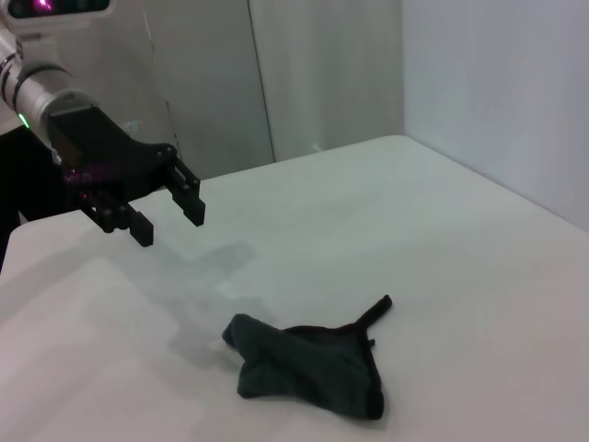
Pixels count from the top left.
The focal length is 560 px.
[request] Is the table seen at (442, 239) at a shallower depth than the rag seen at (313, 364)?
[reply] No.
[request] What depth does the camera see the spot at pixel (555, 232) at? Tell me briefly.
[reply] Its depth is about 0.584 meters.
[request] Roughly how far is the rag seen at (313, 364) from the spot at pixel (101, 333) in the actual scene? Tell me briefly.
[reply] Around 0.210 meters.
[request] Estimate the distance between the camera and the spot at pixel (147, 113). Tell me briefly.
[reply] It's roughly 1.787 meters from the lens.
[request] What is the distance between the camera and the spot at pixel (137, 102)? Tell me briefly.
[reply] That's 1.766 meters.
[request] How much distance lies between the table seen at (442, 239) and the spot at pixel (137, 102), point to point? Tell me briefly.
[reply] It's about 1.404 meters.
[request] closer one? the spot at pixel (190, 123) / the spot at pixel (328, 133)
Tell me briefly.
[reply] The spot at pixel (328, 133), it seems.
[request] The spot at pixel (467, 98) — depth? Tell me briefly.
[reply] Approximately 0.706 meters.
